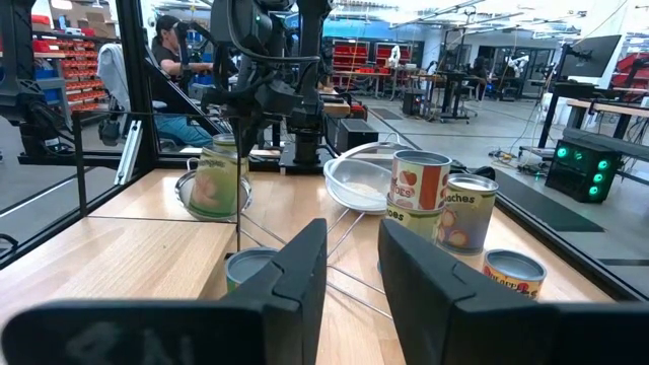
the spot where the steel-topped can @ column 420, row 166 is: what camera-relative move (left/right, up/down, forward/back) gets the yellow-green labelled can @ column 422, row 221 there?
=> 0.8 centimetres left; 6.0 centimetres up; 1.9 centimetres back
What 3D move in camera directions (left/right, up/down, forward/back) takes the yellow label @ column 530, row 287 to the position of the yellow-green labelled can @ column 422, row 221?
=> 12.2 centimetres left; 7.4 centimetres up; 0.1 centimetres forward
